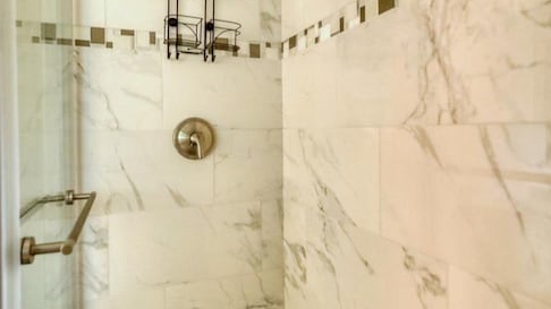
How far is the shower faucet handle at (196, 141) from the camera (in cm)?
130.6
